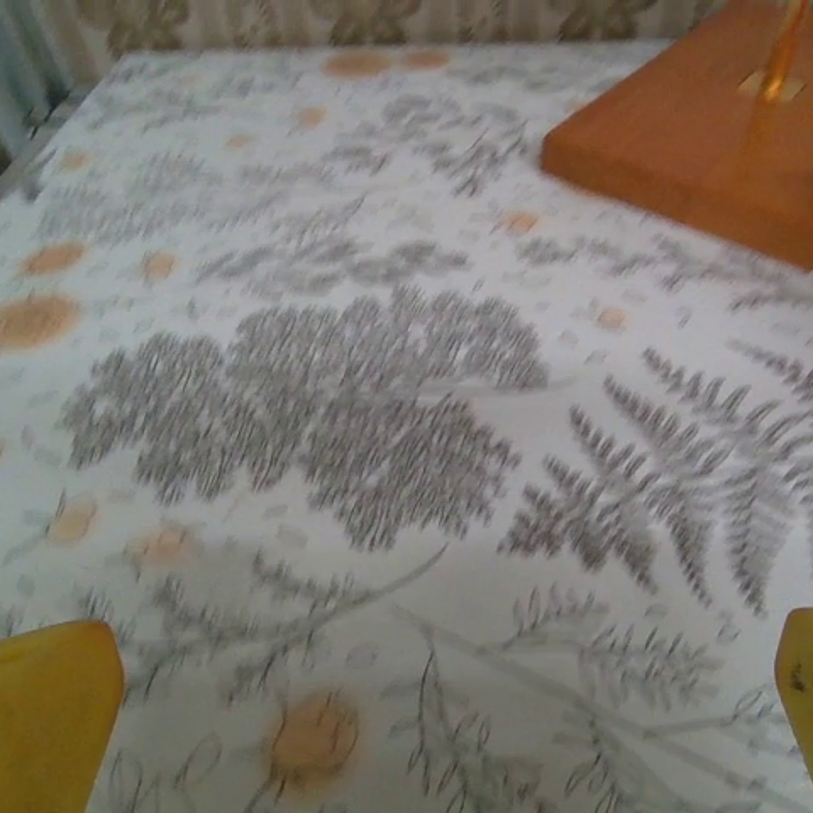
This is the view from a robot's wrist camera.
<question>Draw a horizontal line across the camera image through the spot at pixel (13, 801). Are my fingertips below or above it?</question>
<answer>above</answer>
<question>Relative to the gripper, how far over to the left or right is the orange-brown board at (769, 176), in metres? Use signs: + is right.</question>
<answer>+0.130</answer>
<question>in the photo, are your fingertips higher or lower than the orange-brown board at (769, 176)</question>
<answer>lower</answer>
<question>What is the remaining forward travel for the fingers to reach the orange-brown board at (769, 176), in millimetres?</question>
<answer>203</answer>
